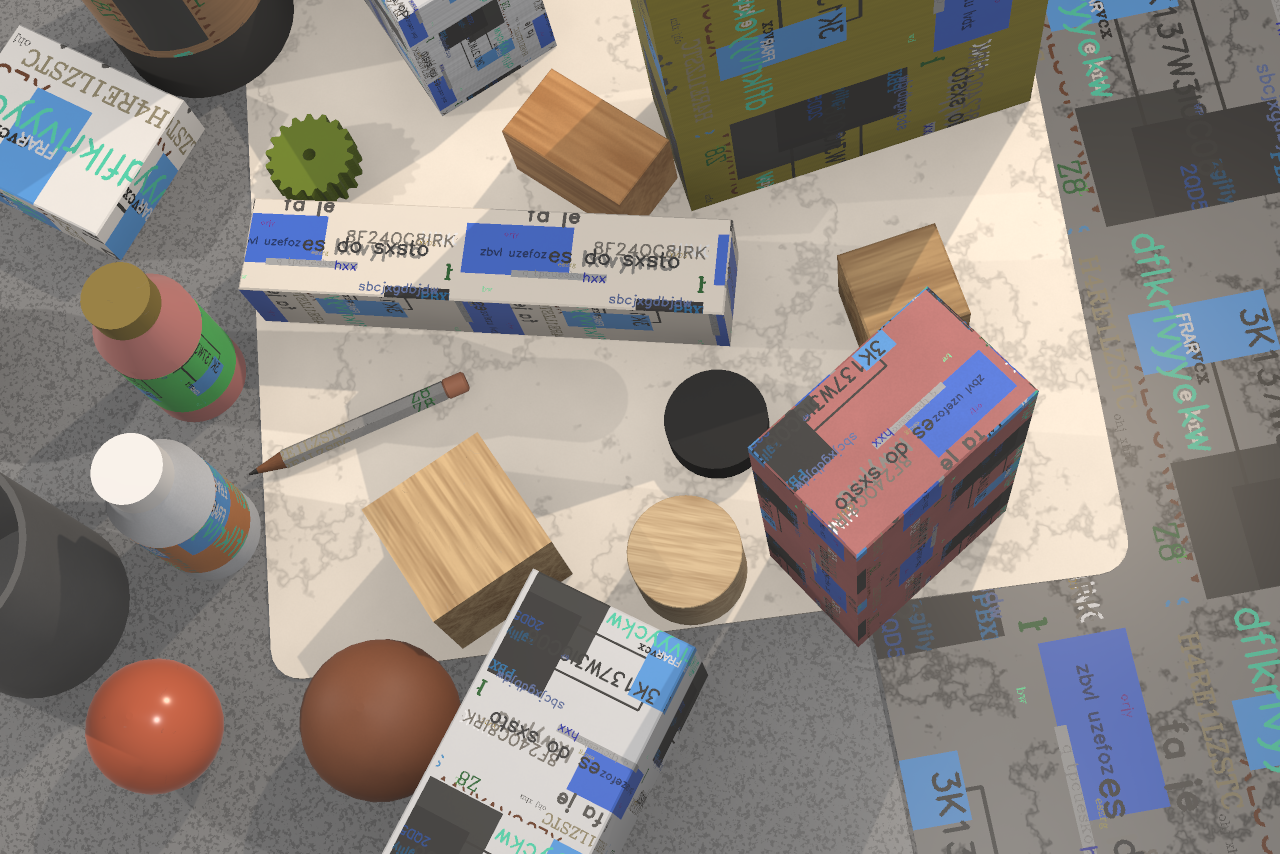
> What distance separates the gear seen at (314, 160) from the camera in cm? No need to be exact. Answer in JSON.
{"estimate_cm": 86}
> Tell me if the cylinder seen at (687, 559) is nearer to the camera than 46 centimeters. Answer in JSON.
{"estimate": false}
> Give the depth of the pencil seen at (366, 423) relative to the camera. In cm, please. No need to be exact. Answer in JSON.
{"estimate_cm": 82}
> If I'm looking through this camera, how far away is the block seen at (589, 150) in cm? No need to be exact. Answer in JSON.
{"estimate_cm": 82}
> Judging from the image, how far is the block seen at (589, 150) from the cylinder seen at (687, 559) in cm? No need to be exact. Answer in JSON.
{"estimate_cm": 19}
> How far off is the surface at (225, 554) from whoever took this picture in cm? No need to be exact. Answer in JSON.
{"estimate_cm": 80}
